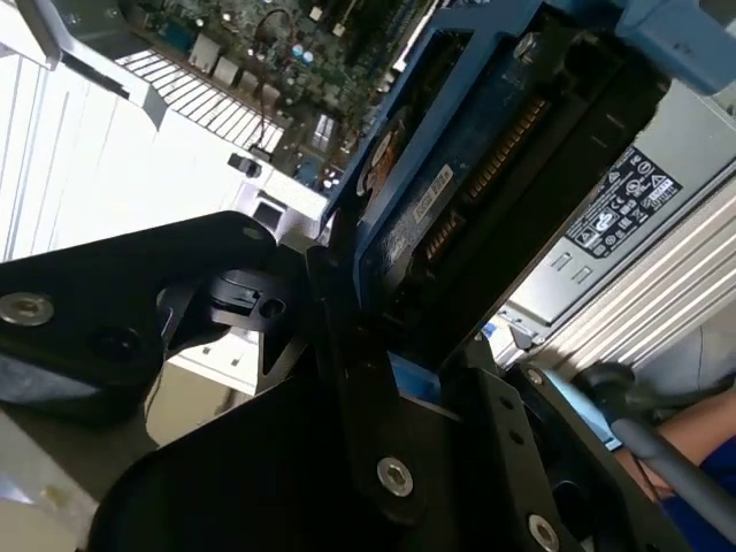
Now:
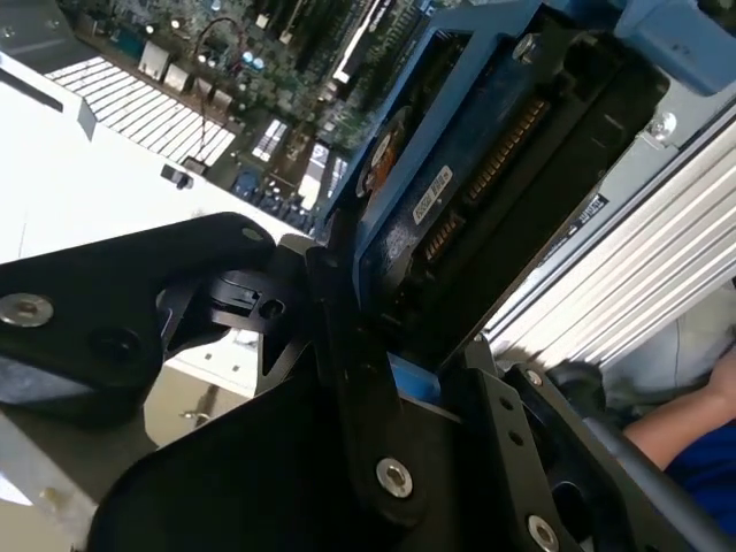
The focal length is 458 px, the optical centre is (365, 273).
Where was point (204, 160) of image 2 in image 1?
[264, 149]
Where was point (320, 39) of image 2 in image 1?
[371, 33]
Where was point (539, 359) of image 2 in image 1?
[572, 360]
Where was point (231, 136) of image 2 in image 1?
[281, 130]
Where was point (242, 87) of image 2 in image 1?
[290, 82]
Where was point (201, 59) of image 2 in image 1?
[250, 52]
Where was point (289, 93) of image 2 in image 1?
[336, 88]
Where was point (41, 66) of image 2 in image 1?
[108, 52]
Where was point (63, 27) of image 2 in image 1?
[119, 17]
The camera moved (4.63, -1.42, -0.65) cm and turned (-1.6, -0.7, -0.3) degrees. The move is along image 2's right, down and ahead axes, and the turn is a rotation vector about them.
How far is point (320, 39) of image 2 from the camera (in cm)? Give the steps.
In image 1: (371, 33)
Lens distortion: small
Without the rotation = (371, 33) rotated by (1.6, 0.7, 0.3) degrees = (378, 16)
Disparity in x = 378 - 320 = 58 px
Pixels from centre = 378 - 365 = 13 px
Depth = (focal length * move right - pixels from centre * move ahead) / disparity = (458 * 4.63 - 13 * (-0.65)) / 58 = (2120.54 - (-8.45)) / 58 = 2128.99 / 58 = 36.7 cm
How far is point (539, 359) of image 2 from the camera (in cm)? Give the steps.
In image 1: (572, 360)
Lens distortion: small
Without the rotation = (572, 360) rotated by (1.6, 0.7, 0.3) degrees = (577, 348)
Disparity in x = 577 - 539 = 38 px
Pixels from centre = 577 - 365 = 212 px
Depth = (focal length * move right - pixels from centre * move ahead) / disparity = (458 * 4.63 - 212 * (-0.65)) / 38 = (2120.54 - (-137.8)) / 38 = 2258.34 / 38 = 59.4 cm
